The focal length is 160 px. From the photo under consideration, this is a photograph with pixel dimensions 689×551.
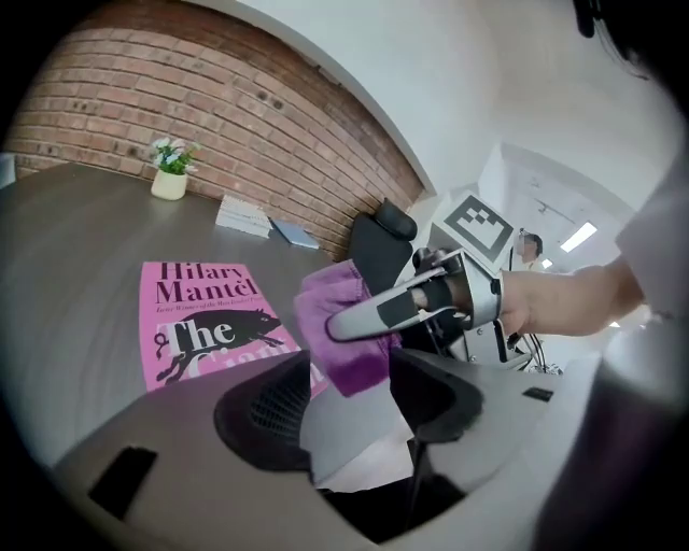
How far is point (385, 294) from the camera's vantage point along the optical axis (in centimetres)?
12.3

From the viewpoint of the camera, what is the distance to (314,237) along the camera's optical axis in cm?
87.9

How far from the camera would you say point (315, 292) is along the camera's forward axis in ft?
0.48

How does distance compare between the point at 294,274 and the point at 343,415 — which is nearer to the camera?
the point at 343,415

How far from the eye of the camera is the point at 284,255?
459 mm

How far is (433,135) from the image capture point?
68.7 cm

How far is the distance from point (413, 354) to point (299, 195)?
79.1 cm

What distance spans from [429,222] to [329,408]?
1190 mm

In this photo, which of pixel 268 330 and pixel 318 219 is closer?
pixel 268 330

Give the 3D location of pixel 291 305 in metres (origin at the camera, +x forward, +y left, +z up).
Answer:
(0.294, 0.107, -0.063)

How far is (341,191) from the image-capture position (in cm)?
80.7

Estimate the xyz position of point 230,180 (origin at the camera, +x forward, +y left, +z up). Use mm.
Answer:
(506, 460, 360)

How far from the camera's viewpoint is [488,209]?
0.380 feet

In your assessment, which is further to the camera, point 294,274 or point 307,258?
point 307,258

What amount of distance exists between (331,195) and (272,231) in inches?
15.00

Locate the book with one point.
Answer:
(187, 313)

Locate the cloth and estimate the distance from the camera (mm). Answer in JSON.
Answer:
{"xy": [359, 364], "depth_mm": 126}

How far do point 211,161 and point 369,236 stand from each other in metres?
0.82

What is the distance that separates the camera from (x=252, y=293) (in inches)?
8.72
